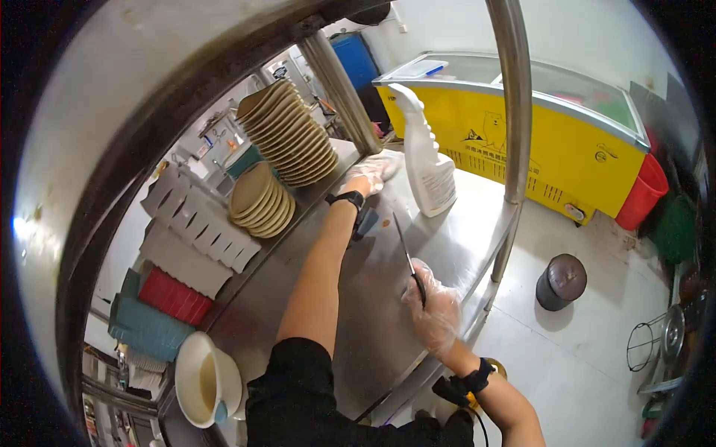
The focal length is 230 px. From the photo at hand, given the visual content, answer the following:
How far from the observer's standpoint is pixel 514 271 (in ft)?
3.936

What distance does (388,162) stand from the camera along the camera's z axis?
0.587m

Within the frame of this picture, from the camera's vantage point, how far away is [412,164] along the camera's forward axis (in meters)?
0.361

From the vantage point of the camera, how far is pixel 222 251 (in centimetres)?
54.5

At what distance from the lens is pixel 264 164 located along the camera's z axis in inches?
25.11

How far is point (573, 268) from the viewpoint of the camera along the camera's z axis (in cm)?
83.2

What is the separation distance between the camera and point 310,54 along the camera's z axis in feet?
1.434

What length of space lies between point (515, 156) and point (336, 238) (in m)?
0.335

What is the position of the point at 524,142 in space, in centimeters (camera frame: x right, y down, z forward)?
(26.3, -14.5, 28.6)

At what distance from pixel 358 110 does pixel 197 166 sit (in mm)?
2098

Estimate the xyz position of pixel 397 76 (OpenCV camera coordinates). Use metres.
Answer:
(0.241, -1.098, 1.356)

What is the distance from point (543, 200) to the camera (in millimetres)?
1228

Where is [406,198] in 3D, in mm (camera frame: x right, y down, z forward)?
(102, -78, 549)

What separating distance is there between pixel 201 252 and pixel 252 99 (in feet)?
1.519

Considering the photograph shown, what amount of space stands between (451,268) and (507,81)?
1.064 feet

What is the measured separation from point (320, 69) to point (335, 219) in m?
0.410

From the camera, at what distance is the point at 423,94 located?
1.461 m
